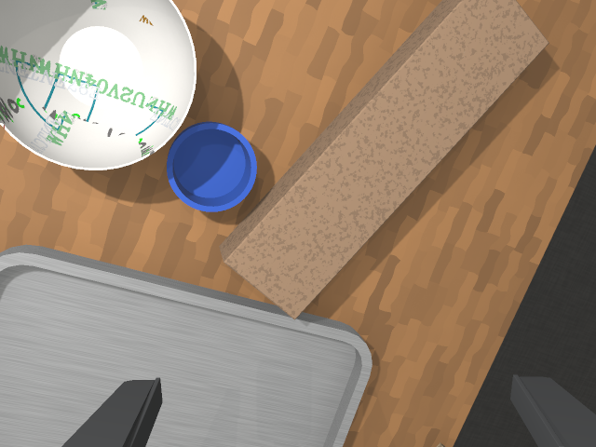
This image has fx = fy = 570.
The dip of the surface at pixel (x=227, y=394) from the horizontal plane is 0 degrees.
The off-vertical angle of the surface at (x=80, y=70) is 90 degrees.
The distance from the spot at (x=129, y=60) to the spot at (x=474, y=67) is 207 millimeters.
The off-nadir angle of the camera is 18 degrees.
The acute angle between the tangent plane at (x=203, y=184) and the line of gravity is 90 degrees.
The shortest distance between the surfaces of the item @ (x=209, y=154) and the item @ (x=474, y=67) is 15 millimeters.
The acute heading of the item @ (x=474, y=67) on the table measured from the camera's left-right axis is 46 degrees.
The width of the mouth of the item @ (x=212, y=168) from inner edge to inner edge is 46 millimeters.
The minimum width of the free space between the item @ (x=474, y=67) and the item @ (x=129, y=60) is 73 millimeters.
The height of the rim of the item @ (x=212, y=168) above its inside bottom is 23 millimeters.
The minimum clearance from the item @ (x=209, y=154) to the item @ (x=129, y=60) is 10 millimeters.
